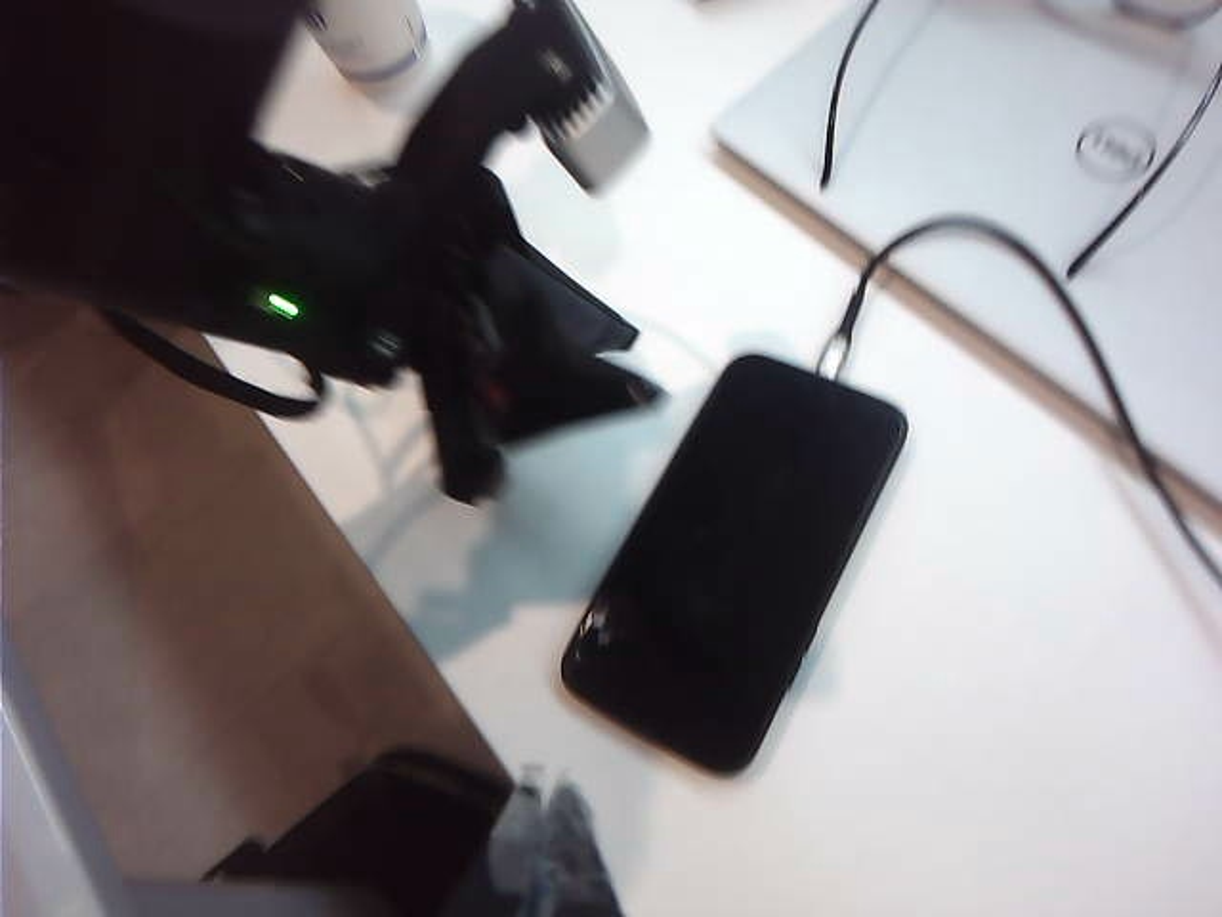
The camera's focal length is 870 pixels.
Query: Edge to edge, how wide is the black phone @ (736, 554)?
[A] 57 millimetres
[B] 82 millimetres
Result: [B]
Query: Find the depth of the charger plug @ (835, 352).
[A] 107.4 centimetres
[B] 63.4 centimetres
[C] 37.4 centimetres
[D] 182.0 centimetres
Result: [C]
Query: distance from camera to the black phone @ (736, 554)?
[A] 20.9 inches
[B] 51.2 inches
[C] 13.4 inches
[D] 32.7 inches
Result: [C]
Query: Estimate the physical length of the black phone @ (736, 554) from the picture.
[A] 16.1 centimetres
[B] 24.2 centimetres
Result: [A]
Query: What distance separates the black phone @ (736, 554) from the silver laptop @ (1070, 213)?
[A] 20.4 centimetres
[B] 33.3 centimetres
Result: [A]
